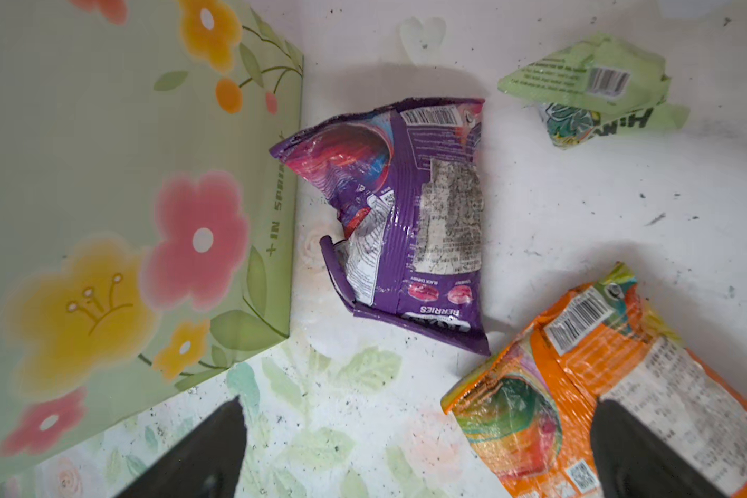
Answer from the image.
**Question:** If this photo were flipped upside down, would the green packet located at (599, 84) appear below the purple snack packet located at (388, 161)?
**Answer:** Yes

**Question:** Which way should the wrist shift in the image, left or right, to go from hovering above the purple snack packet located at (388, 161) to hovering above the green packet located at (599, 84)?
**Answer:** Right

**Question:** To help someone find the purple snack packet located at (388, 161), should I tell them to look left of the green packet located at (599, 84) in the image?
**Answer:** Yes

